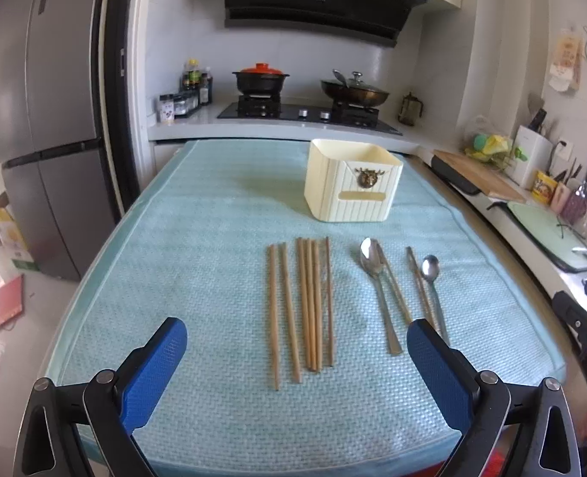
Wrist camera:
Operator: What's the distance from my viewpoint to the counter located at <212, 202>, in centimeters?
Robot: 51.0 centimeters
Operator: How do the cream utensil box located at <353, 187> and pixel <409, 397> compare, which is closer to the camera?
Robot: pixel <409, 397>
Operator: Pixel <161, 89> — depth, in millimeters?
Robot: 832 millimeters
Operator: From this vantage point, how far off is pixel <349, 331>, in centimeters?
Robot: 29.9 centimeters
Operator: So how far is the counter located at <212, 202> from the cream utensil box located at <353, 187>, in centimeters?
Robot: 27.5 centimeters
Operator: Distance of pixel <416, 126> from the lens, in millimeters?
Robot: 1252 millimeters
